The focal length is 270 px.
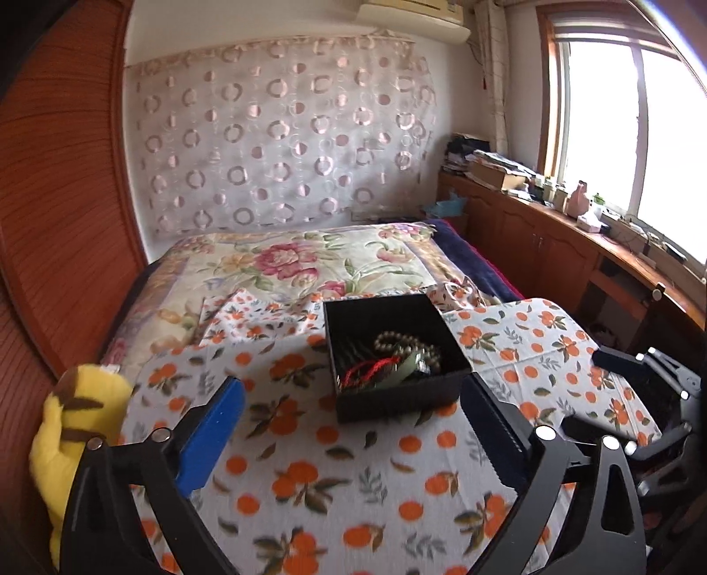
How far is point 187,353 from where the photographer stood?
30.9 cm

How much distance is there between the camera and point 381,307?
32.2 centimetres

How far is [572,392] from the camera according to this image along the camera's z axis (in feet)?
0.82

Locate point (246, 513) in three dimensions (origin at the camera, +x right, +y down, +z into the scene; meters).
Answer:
(-0.089, 0.178, 0.164)

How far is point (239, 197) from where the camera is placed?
1.78 m

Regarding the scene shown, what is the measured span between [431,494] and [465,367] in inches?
4.84

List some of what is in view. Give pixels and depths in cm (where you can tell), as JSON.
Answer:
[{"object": "black box", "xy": [393, 354]}, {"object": "red cord", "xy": [366, 370]}, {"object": "orange-print cloth", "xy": [344, 482], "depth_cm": 19.6}]

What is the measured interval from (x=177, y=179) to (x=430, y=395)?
2136 millimetres

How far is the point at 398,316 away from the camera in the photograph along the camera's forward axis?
329 millimetres

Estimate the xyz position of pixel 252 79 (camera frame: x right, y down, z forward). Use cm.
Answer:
(-68.7, -152.3, 130.8)

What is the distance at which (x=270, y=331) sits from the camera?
717mm

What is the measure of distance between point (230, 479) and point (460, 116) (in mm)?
2541

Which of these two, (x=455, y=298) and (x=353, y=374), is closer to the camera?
(x=353, y=374)

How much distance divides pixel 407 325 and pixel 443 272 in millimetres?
781

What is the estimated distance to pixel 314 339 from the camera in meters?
0.34

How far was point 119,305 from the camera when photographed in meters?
0.76

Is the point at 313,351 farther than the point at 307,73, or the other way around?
the point at 307,73

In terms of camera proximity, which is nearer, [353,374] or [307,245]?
[353,374]
